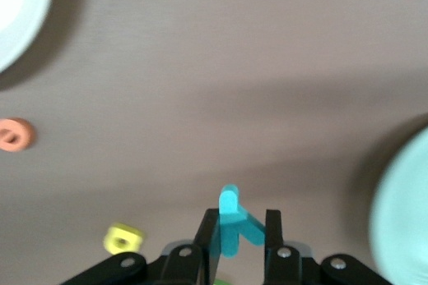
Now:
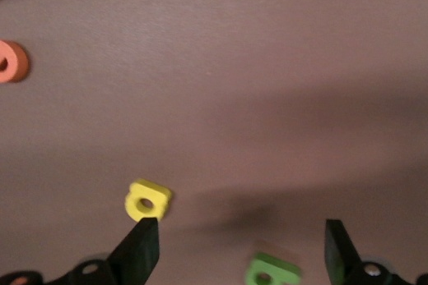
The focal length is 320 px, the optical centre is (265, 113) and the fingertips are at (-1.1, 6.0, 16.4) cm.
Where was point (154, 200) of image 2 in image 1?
[129, 239]
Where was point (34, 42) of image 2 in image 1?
[40, 119]
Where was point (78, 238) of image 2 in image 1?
[64, 267]
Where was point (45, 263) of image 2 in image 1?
out of view
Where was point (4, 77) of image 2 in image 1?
[13, 147]
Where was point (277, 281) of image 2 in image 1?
out of view
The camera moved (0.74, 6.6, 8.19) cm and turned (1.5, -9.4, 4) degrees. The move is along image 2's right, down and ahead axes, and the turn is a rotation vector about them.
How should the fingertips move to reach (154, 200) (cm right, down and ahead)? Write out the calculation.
Same point in image 1: (129, 239)
Lens distortion: small
With the camera's turn undone = (129, 239) rotated by (-1.5, 9.4, -4) degrees = (195, 249)
Shift in y = 249 - 200 = 49 px
Pixels from centre = 249 - 113 = 136 px
Depth = (focal length * move down - pixels from centre * move ahead) / shift = (320 * 6.6 - 136 * 8.19) / 49 = (2112 - 1113.84) / 49 = 998.16 / 49 = 20.4 cm
Right of the camera = (x - centre x) * depth / focal length = (154 - 265) * 20.4 / 320 = -7.1 cm
Down from the camera = (y - centre y) * depth / focal length = (200 - 113) * 20.4 / 320 = 5.5 cm
Offset = (right, down, depth) - fingertips = (-7.1, 5.5, 20.4) - (-1.1, 6.0, 16.4) = (-6.0, -0.5, 4.0) cm
Would closing now pinch that exact spot? no
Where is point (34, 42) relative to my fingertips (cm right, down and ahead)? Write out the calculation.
Same point in image 1: (40, 119)
Lens distortion: small
With the camera's turn undone = (40, 119) rotated by (-1.5, 9.4, -4) degrees = (112, 139)
Shift in y = 139 - 42 = 97 px
Pixels from centre = 139 - 113 = 26 px
Depth = (focal length * move down - pixels from centre * move ahead) / shift = (320 * 6.6 - 26 * 8.19) / 97 = (2112 - 212.94) / 97 = 1899.06 / 97 = 19.6 cm
Right of the camera ~ -14.3 cm
Down from the camera ~ -4.5 cm
Offset = (right, down, depth) - fingertips = (-14.3, -4.5, 19.6) - (-1.1, 6.0, 16.4) = (-13.2, -10.5, 3.2) cm
Would closing now pinch that exact spot? no
